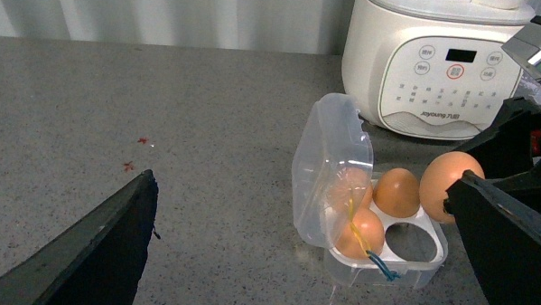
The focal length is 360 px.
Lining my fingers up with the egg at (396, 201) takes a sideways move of 10.3 centimeters right.
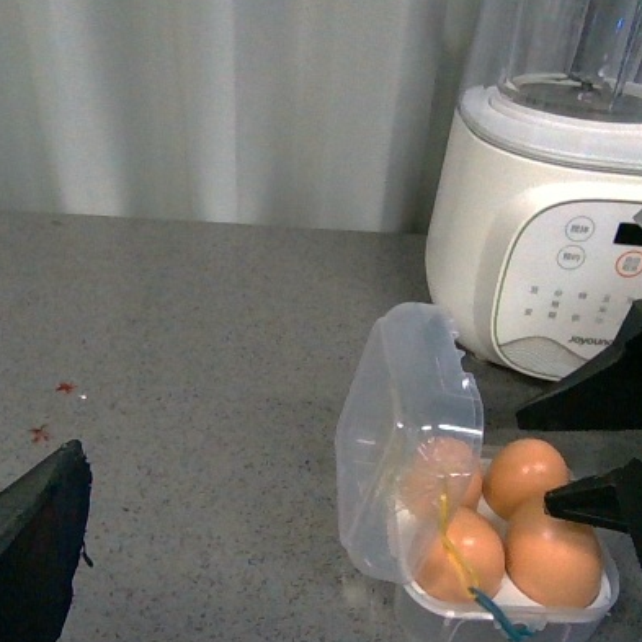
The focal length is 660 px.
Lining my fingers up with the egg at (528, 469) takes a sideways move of 10.7 centimeters right.
